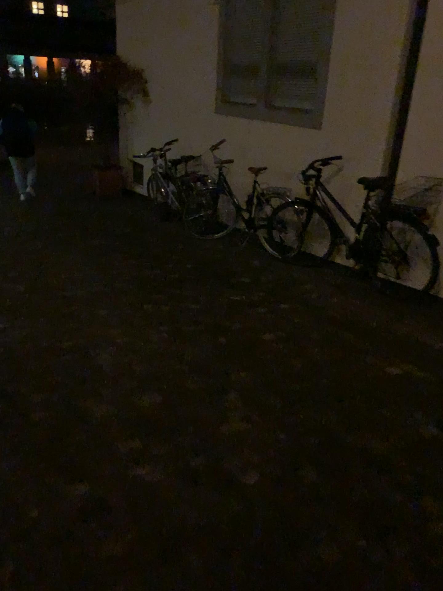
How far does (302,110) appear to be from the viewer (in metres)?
4.66

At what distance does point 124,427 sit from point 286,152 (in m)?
3.60

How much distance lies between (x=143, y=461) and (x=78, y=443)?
31 centimetres

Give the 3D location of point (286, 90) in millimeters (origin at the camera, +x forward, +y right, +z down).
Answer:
(4766, 640, -1944)

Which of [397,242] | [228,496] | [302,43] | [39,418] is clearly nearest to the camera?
[228,496]

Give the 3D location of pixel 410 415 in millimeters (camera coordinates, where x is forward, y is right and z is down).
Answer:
(2354, 918, 610)

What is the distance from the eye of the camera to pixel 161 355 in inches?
114

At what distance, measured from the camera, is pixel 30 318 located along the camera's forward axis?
3320 millimetres

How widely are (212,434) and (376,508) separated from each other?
74 centimetres

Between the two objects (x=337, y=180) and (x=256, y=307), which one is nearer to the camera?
(x=256, y=307)

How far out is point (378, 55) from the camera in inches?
154

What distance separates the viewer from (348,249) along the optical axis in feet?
14.9

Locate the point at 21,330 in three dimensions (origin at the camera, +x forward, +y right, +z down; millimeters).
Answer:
(3127, -1281, 263)

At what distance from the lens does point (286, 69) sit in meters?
4.70

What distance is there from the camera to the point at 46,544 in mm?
1584

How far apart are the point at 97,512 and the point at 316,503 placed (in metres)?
0.78

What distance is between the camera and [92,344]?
299cm

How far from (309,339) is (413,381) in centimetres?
72

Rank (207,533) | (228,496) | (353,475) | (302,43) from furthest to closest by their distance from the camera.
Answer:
(302,43) → (353,475) → (228,496) → (207,533)

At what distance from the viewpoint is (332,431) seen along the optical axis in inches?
86.7

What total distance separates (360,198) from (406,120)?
0.80 meters

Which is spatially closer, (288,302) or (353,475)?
(353,475)
